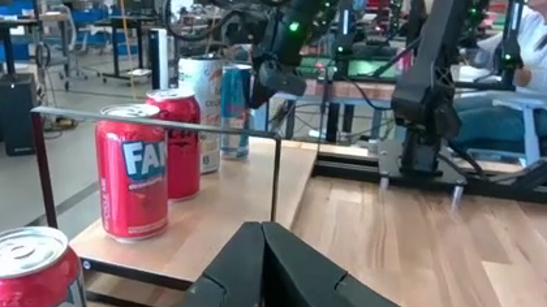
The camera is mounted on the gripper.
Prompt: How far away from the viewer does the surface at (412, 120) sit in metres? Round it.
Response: 0.7 m or so.

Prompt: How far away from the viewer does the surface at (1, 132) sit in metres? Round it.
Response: 3.2 m or so.

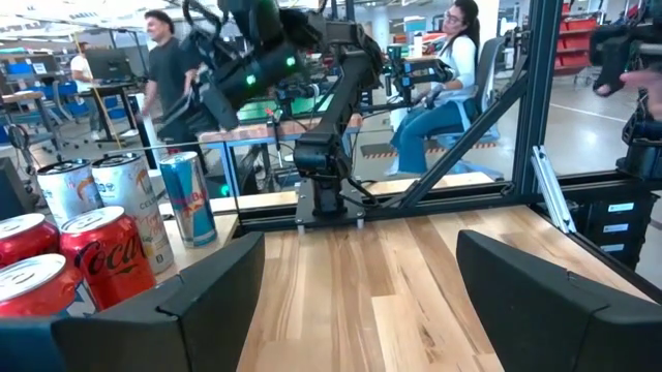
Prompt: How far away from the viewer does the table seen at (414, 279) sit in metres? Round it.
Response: 0.5 m or so.

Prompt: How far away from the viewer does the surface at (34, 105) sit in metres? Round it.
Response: 3.8 m or so.

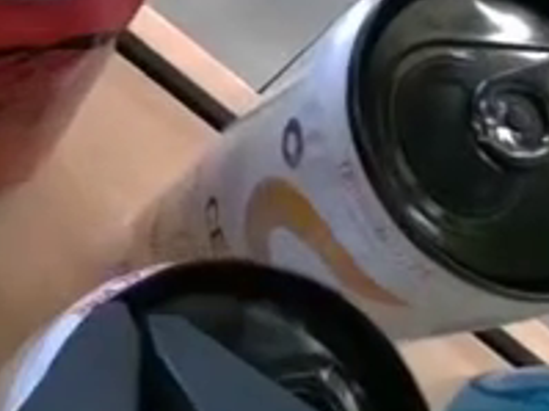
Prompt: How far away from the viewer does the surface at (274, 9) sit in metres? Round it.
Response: 1.4 m or so.

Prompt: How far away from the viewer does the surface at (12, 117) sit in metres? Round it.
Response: 0.2 m or so.

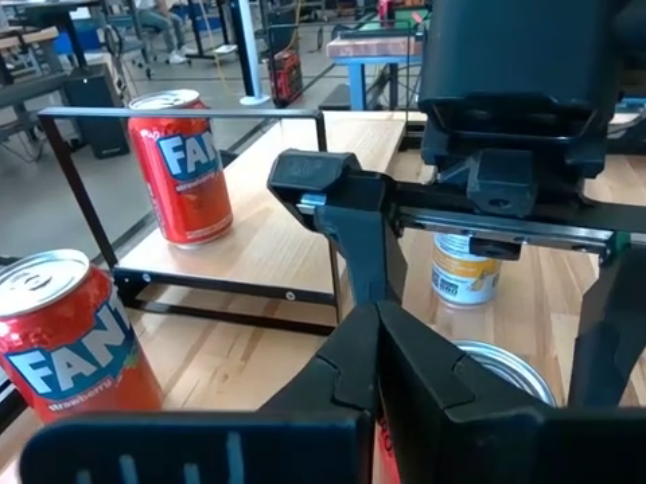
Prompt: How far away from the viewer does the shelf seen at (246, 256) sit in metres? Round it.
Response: 0.4 m or so.

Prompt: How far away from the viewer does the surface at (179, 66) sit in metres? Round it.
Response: 5.1 m or so.

